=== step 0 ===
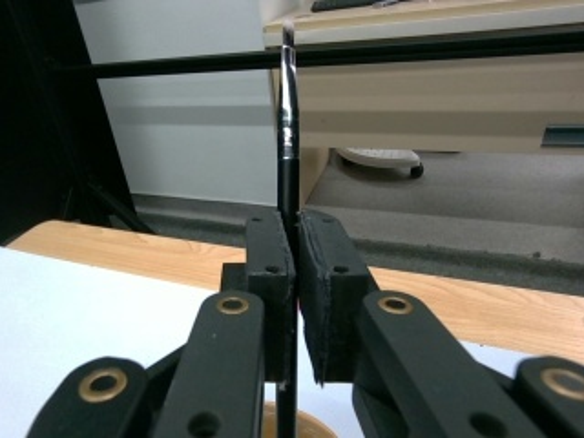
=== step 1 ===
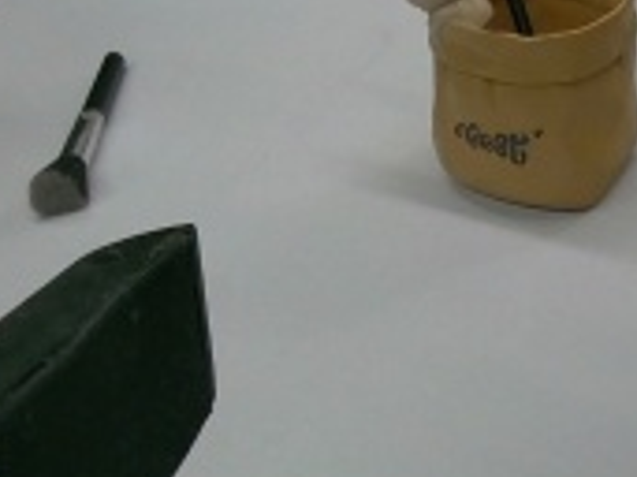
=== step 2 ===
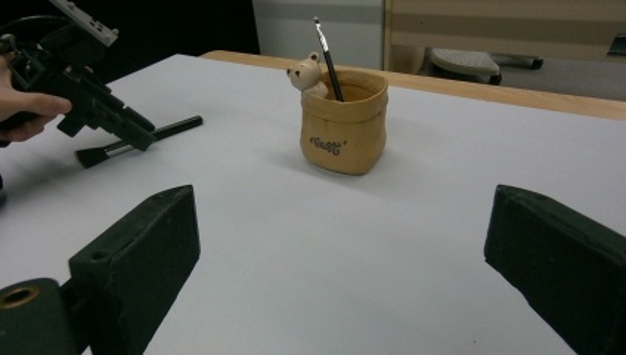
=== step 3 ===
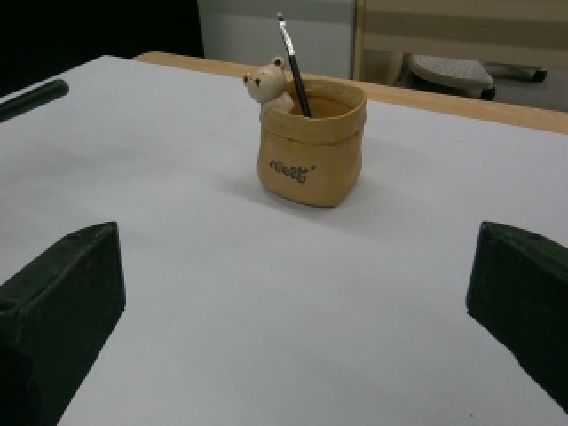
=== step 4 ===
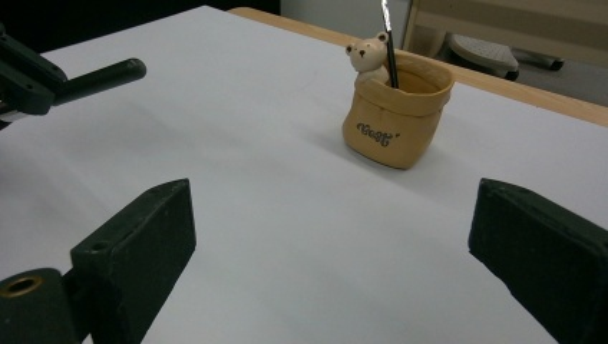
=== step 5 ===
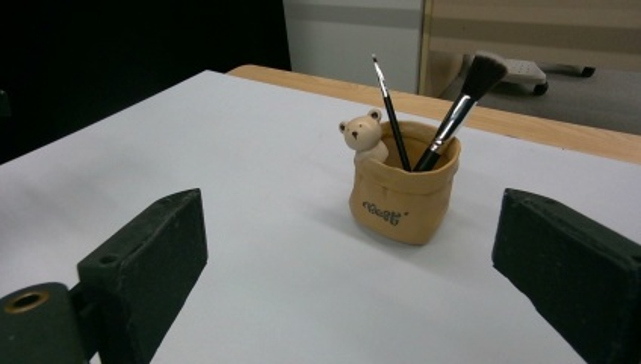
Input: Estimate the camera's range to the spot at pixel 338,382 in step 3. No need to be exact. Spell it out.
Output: twenty centimetres
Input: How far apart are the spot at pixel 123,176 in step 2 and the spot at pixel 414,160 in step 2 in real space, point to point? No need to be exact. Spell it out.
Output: thirty-one centimetres
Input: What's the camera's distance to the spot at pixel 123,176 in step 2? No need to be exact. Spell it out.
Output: thirty-five centimetres
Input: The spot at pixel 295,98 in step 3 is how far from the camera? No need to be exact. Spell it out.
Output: thirty-one centimetres
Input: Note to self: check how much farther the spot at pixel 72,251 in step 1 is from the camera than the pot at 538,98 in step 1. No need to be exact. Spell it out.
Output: ten centimetres
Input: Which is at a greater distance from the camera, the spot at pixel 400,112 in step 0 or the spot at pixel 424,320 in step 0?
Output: the spot at pixel 400,112 in step 0
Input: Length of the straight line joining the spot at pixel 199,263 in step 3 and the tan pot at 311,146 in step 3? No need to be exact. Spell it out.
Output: eleven centimetres
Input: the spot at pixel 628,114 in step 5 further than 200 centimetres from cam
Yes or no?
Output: no
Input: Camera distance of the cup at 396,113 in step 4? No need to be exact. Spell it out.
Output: twenty-four centimetres
